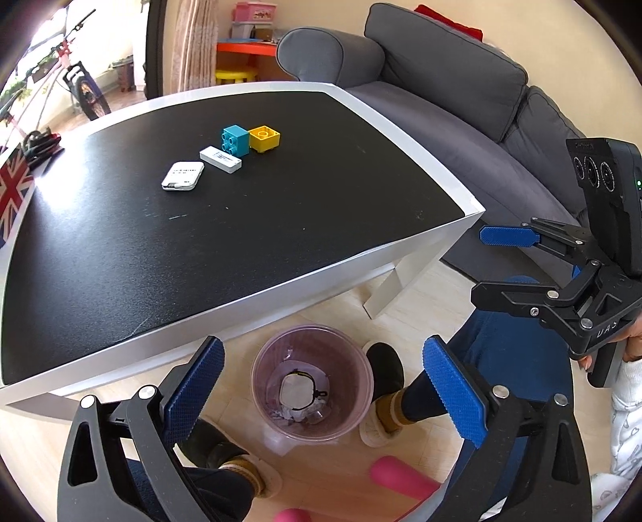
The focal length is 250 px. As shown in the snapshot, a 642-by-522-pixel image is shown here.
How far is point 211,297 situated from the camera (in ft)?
0.56

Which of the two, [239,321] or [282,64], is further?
[282,64]

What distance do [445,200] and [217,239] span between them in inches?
12.22

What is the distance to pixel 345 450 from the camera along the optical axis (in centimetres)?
49.1

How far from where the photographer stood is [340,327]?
0.67m

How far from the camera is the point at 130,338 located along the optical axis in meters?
0.14

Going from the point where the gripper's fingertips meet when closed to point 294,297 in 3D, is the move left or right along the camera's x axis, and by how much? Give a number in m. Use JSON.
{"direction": "left", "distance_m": 0.027}

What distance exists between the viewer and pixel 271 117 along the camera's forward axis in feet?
1.14

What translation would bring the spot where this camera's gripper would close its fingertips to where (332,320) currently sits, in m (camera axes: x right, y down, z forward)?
(0.023, 0.096, 0.541)

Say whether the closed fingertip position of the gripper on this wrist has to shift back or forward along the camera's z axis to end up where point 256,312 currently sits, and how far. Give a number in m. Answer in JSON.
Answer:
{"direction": "forward", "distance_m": 0.077}

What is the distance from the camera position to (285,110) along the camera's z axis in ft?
1.23

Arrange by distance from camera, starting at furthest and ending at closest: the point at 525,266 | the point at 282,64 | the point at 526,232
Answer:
the point at 525,266 → the point at 282,64 → the point at 526,232

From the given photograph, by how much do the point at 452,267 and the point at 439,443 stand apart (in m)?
0.66

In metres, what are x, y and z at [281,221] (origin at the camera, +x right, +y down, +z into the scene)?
(-0.040, -0.049, 0.227)

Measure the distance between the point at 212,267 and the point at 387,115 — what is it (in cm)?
61.9

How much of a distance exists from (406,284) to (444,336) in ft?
1.09

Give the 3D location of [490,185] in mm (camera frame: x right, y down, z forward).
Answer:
(480, -252, 563)

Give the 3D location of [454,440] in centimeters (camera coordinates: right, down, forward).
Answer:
(39.2, 50.6, 54.2)

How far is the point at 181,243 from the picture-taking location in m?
0.19

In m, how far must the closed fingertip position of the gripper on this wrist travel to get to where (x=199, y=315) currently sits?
0.10

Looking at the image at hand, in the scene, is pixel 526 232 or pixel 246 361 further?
pixel 246 361

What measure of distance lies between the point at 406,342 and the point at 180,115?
2.561 feet

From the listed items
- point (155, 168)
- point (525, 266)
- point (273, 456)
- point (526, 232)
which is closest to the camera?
point (526, 232)

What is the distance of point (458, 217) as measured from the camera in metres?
0.31

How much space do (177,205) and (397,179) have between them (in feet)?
0.92

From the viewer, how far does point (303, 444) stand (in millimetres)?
482

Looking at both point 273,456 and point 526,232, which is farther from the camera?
point 273,456
